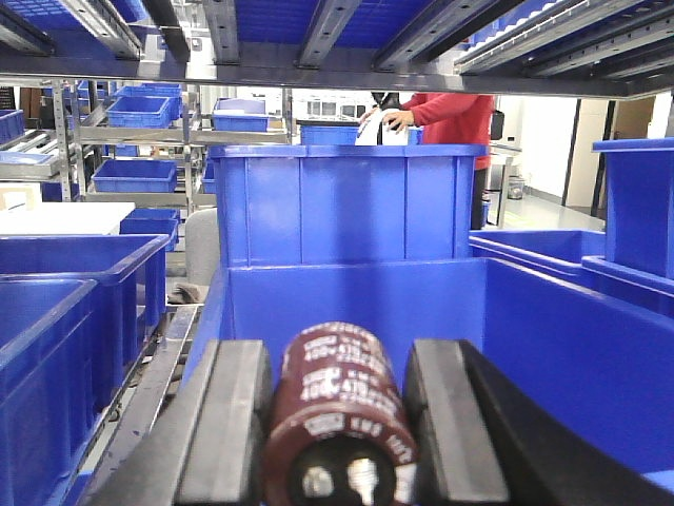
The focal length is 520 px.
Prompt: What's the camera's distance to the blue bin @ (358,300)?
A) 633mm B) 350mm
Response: A

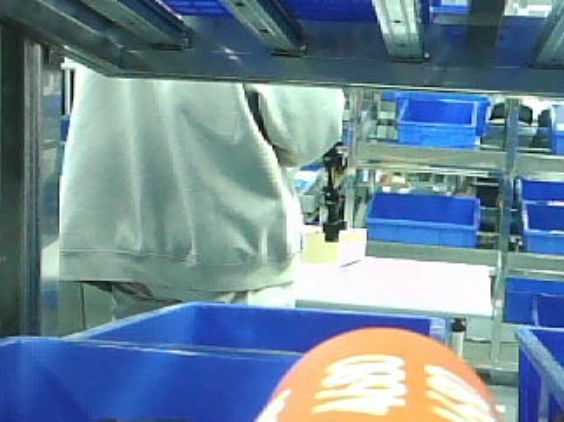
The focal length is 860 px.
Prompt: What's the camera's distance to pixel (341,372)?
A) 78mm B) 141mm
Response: B

